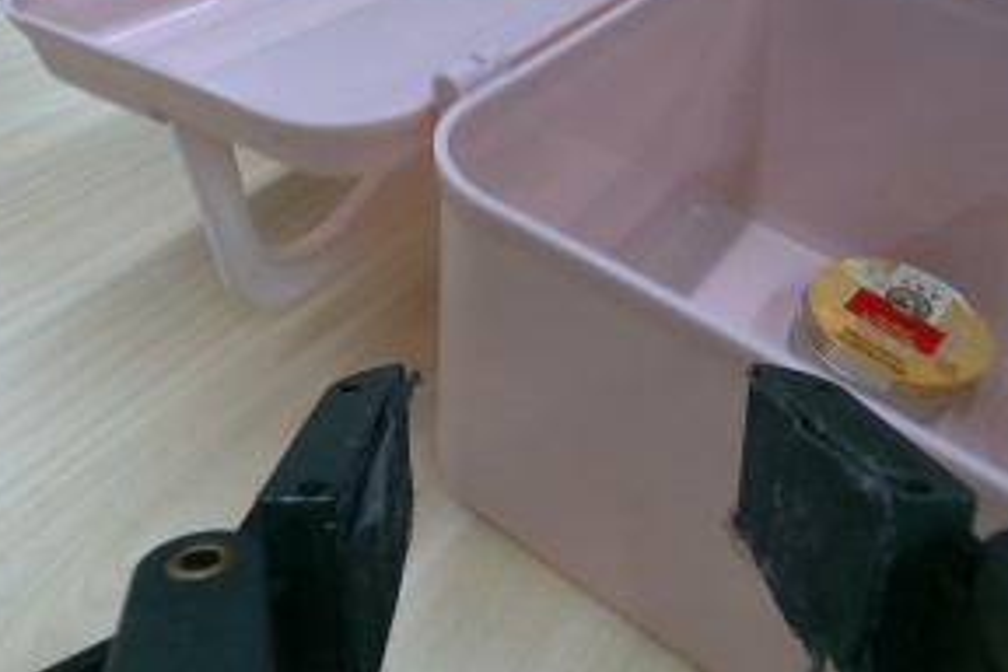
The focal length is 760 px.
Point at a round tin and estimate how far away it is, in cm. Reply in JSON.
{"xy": [897, 330], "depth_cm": 28.8}
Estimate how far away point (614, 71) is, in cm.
22.6
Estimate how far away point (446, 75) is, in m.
0.178
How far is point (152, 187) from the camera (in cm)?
33.5
